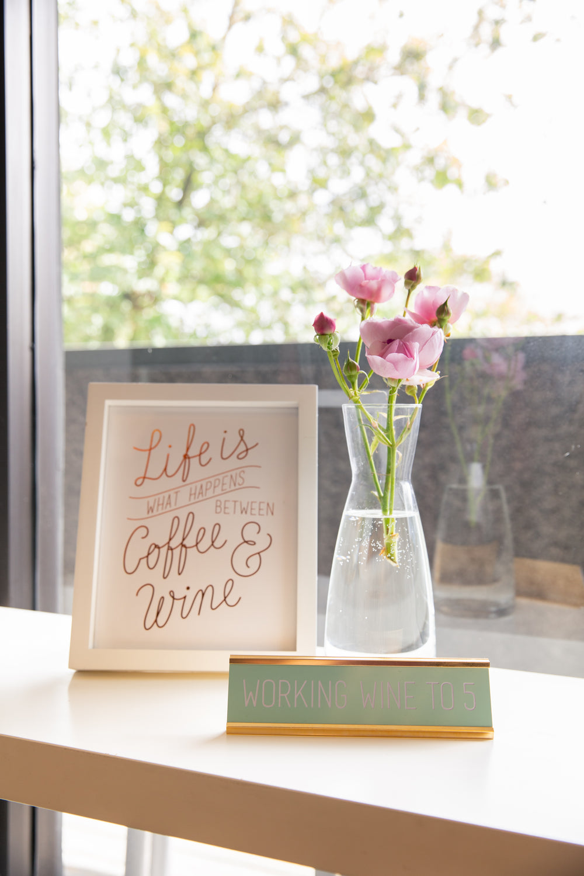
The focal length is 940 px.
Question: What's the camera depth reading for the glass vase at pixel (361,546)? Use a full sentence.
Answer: Seen from the camera, the glass vase at pixel (361,546) lies at a depth of 0.787 m.

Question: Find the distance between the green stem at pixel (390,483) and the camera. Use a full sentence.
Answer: Seen from the camera, the green stem at pixel (390,483) lies at a depth of 0.794 m.

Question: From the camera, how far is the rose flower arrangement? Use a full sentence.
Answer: By my estimate, the rose flower arrangement is 0.727 m from the camera.

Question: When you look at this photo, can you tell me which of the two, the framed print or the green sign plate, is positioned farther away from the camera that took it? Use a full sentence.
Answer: As for the framed print and the green sign plate, the farther away is the framed print.

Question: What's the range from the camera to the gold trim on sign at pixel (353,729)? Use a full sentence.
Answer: The distance from the camera to the gold trim on sign at pixel (353,729) comes out to 0.707 m.

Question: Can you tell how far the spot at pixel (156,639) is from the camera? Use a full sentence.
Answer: Seen from the camera, the spot at pixel (156,639) lies at a depth of 0.807 m.

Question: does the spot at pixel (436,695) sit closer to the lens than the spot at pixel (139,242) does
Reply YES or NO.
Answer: YES

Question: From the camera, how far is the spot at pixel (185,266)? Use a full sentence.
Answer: The camera is separated from the spot at pixel (185,266) by 1.095 m.

